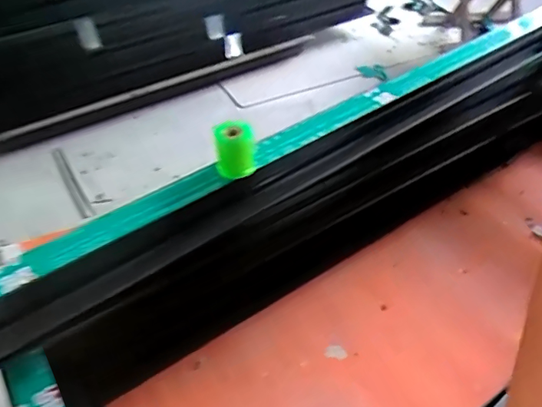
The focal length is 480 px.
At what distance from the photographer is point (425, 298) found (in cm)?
85.9

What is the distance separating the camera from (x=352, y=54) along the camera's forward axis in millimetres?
1621

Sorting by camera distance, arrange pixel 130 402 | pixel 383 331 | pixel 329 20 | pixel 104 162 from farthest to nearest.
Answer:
pixel 329 20 → pixel 104 162 → pixel 383 331 → pixel 130 402

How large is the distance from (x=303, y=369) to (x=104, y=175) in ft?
2.176

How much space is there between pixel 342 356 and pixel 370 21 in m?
1.207

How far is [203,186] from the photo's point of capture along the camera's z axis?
593 millimetres

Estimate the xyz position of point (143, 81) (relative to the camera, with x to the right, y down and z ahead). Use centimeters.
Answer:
(-33.5, -32.3, 127.6)

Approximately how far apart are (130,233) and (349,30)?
4.127 ft

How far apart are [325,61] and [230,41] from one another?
0.360m

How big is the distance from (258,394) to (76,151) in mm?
745

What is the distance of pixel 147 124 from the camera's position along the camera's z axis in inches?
51.03

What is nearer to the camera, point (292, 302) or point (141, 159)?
point (292, 302)

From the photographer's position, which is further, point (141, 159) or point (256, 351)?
point (141, 159)

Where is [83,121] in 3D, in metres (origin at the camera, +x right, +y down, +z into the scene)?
(-0.471, -0.205, 1.213)

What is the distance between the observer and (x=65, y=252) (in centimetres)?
51.4

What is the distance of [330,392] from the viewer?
74.6 centimetres

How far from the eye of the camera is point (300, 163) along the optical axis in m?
0.681

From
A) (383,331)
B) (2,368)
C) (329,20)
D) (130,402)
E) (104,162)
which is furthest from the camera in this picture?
(329,20)

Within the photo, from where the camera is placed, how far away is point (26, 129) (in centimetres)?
113.3

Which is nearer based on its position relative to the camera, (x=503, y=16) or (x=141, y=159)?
(x=141, y=159)

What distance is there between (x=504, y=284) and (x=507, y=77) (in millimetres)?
387

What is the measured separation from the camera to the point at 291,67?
1471 mm

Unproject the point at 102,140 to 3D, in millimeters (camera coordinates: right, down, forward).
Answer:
(-418, -157, 1198)
